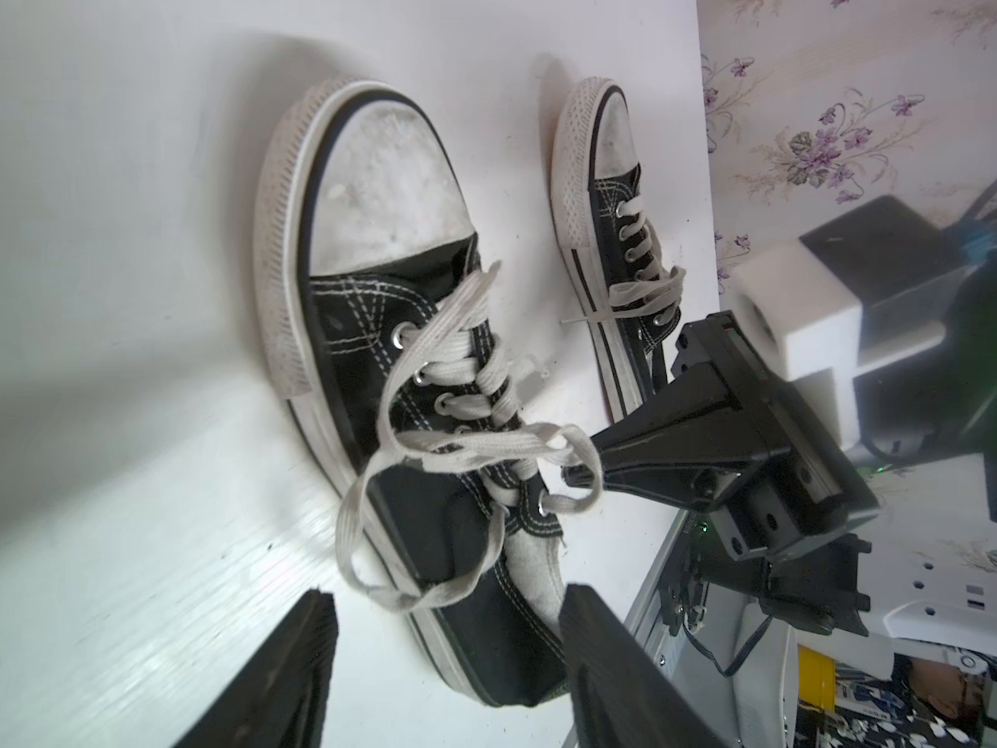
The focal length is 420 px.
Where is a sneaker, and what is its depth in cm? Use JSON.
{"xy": [395, 375], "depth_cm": 13.6}
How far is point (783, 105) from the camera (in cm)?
55.0
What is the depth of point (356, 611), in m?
0.172
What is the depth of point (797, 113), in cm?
54.5
